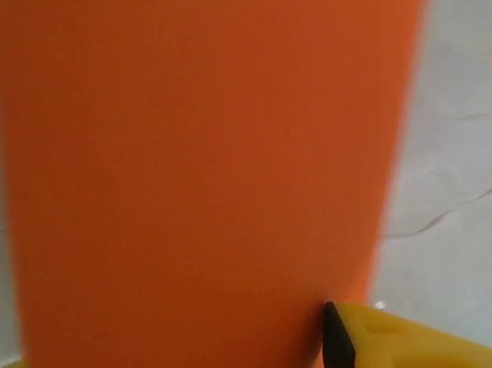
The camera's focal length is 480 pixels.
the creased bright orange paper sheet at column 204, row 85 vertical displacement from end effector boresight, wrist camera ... Up: 4.6 centimetres
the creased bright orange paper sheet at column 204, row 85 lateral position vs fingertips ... Left: 1.1 centimetres
